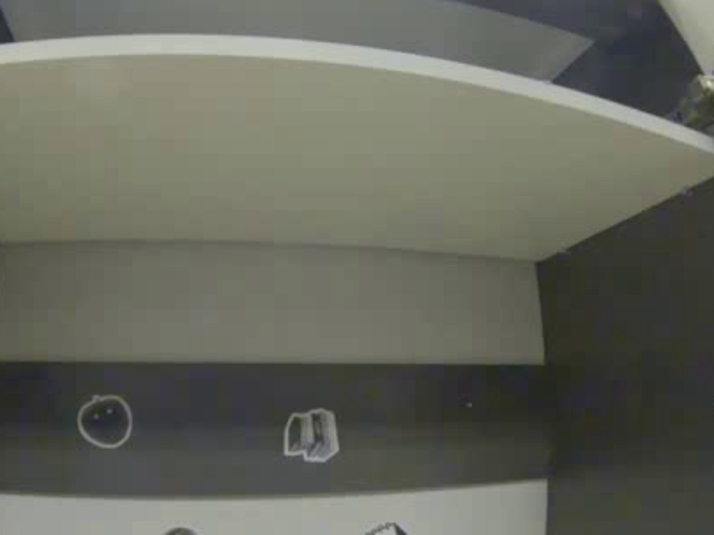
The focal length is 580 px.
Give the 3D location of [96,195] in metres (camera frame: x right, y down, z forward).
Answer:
(-0.174, -0.063, 0.356)

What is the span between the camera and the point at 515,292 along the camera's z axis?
547 millimetres

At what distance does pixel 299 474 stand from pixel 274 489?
2.6 cm

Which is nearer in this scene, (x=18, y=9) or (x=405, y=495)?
(x=18, y=9)

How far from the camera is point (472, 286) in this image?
536 mm

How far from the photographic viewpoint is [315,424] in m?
0.449

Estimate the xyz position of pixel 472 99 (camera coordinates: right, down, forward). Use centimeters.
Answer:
(6.2, -10.1, 28.1)

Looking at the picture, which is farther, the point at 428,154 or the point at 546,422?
the point at 546,422

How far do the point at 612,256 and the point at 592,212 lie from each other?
0.170 feet

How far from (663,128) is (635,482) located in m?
0.295

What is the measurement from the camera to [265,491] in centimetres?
41.8

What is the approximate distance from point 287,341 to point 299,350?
0.53 inches

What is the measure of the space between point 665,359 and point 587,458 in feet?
0.439

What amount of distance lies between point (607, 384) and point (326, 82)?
0.354 metres

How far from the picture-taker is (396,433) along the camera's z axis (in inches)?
18.33

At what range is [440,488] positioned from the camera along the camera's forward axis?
46.0 cm

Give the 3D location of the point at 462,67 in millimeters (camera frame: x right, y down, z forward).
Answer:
(55, -115, 267)

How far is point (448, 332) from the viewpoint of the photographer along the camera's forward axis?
511 mm

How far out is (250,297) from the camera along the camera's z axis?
470 millimetres

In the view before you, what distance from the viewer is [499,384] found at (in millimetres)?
507
